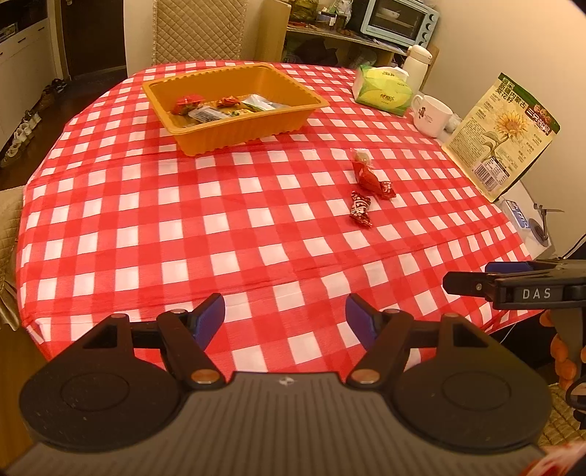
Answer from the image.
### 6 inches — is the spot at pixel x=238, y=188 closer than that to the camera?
nope

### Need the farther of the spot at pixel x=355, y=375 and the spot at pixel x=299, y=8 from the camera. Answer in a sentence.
My answer is the spot at pixel x=299, y=8.

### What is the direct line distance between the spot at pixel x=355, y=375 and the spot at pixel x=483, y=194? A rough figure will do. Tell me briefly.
Best guess: 24 inches.

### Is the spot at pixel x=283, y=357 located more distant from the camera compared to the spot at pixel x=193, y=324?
yep

